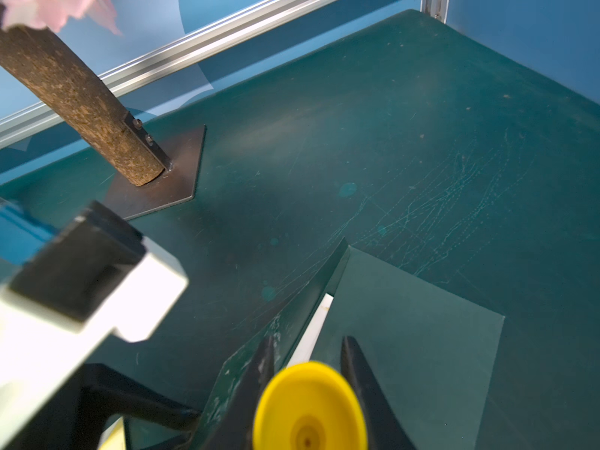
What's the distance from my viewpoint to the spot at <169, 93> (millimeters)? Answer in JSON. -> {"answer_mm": 466}
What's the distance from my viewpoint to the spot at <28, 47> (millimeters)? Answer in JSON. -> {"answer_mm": 224}
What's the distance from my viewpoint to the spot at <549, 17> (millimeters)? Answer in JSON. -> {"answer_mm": 290}
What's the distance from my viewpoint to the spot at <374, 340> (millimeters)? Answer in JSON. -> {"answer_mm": 183}
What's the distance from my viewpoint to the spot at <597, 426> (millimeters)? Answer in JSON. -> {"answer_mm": 137}
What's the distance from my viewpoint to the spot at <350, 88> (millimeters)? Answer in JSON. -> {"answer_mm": 363}
